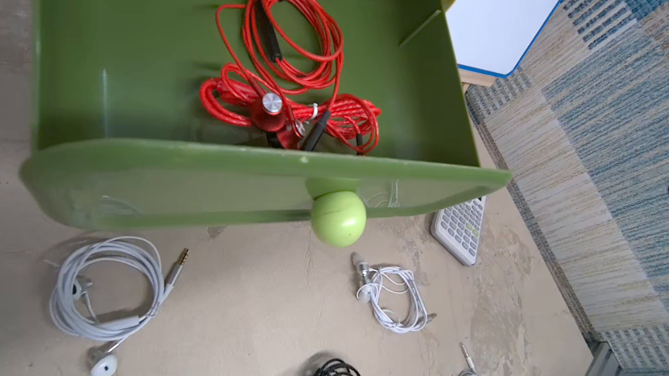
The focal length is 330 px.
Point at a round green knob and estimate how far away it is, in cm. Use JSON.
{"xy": [340, 214], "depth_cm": 13.2}
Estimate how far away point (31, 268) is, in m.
0.214
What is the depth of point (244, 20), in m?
0.174
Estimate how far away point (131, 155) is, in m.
0.078
